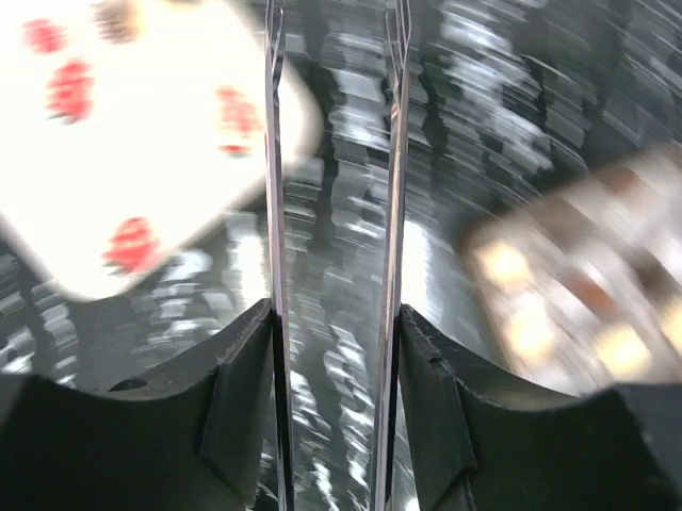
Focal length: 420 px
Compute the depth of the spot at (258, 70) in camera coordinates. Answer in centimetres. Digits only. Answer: 33.3
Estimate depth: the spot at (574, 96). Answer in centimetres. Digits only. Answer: 34.6
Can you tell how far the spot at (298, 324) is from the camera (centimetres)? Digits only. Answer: 36.9
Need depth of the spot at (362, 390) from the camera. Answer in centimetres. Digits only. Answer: 37.8
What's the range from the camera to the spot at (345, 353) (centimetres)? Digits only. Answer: 37.3
